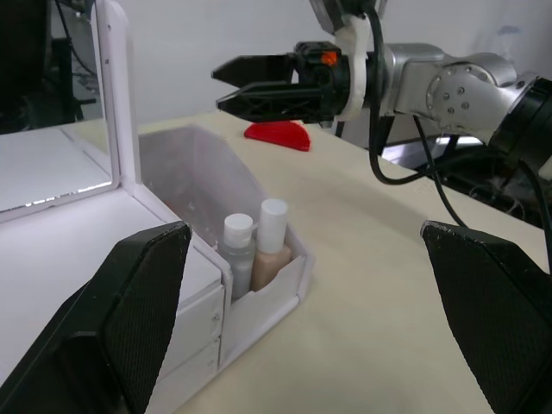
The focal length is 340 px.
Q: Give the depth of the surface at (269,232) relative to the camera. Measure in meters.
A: ~0.297 m
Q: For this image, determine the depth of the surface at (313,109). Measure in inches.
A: ~10.9 in
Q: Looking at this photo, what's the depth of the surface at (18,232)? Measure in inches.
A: ~9.1 in
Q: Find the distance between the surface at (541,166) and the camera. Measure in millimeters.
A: ~244 mm
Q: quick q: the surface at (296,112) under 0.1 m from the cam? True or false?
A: False
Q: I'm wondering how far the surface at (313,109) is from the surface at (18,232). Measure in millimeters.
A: ~236 mm
